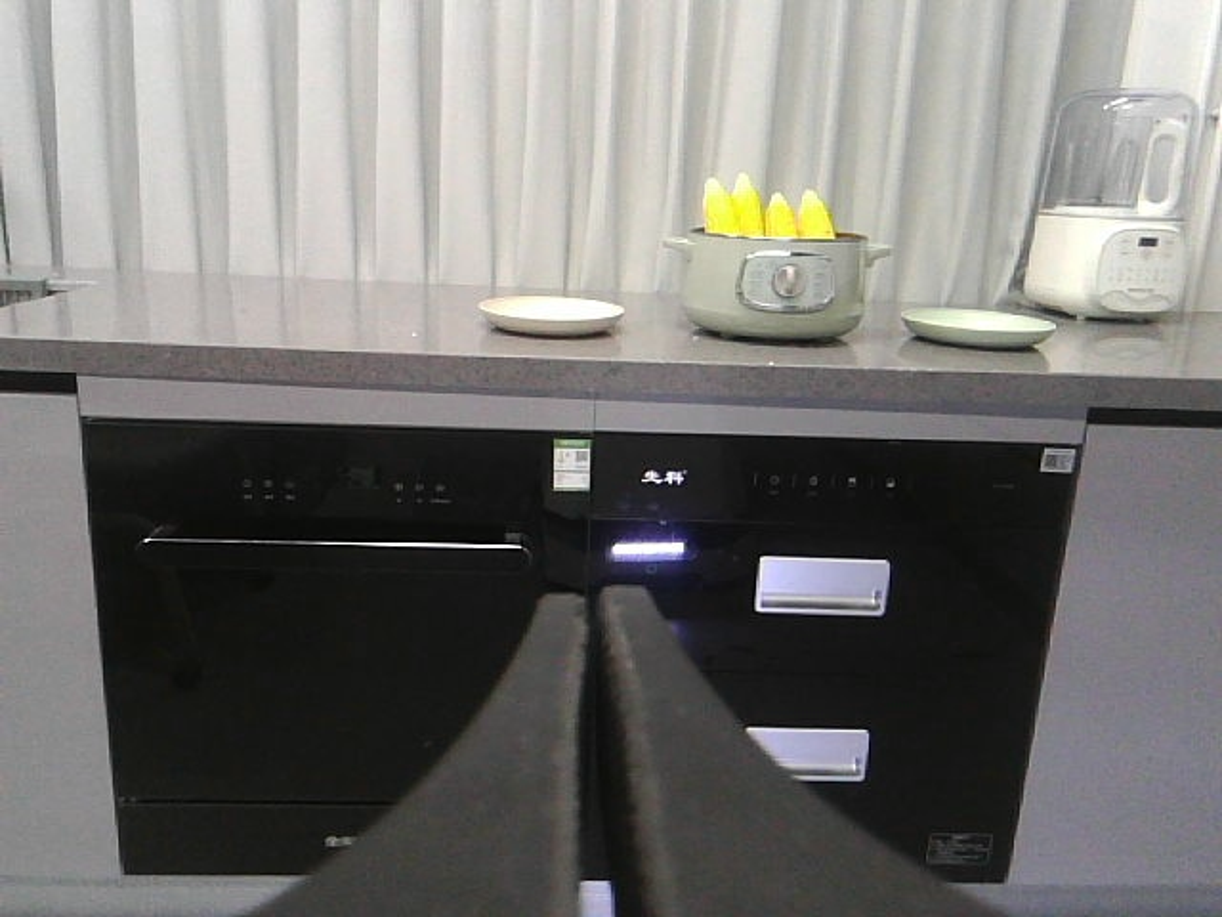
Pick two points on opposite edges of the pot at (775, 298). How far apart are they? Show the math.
Physical size ≈ 12.3 cm
Opposite edges: (774, 336), (777, 239)
Size in the image = √((777 − 774)² + (336 − 239)²) = 97 px
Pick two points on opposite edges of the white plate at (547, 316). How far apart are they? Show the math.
Physical size ≈ 18.0 cm
Opposite edges: (485, 316), (621, 316)
Size in the image = 621 − 485 = 136 px
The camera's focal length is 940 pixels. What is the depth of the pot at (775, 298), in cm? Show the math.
Depth = focal length × physical size / size in the image = 940 × 12.3 / 97 = 119.2 cm
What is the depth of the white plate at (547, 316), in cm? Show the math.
Depth = focal length × physical size / size in the image = 940 × 18.0 / 136 = 124.4 cm
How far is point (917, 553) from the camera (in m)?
1.148
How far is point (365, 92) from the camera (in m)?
1.608
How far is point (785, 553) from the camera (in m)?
1.144
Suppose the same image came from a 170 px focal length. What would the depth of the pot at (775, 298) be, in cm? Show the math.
Depth = focal length × physical size / size in the image = 170 × 12.3 / 97 = 21.6 cm
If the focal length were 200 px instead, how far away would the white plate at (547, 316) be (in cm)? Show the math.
Depth = focal length × physical size / size in the image = 200 × 18.0 / 136 = 26.5 cm
